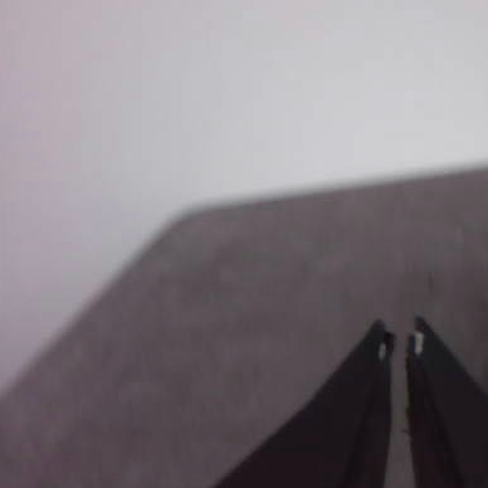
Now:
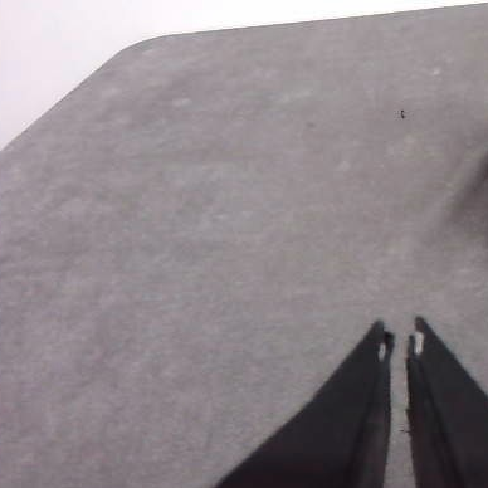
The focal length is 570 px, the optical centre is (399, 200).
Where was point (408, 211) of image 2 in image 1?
hidden
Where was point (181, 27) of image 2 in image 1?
[226, 196]
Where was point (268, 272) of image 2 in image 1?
hidden
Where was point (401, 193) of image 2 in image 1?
hidden
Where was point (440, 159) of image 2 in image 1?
[468, 330]
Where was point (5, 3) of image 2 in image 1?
[70, 182]
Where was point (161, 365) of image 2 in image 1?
out of view
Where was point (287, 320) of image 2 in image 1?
out of view
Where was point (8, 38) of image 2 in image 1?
[69, 212]
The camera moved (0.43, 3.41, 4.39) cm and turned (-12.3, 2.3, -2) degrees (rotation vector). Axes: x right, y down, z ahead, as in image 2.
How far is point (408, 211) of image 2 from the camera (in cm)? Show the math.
In image 1: hidden, so can't triangulate
Depth ≈ 35.2 cm
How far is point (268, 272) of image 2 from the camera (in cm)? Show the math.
In image 1: hidden, so can't triangulate
Depth ≈ 32.0 cm
